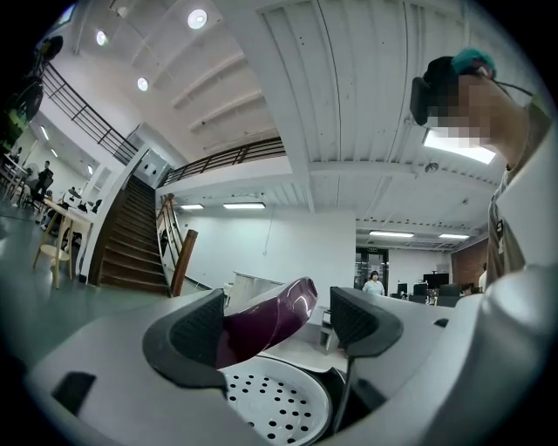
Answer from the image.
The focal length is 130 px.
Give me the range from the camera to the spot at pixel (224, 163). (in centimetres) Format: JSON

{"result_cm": 310.6}

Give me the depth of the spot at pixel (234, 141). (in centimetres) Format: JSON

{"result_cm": 560.6}

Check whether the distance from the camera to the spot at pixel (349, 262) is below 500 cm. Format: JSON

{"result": true}

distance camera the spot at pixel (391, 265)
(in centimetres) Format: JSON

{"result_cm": 401.5}

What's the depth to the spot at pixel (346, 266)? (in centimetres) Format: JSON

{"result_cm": 237.9}

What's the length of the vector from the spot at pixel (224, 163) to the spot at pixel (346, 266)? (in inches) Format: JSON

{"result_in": 146.9}

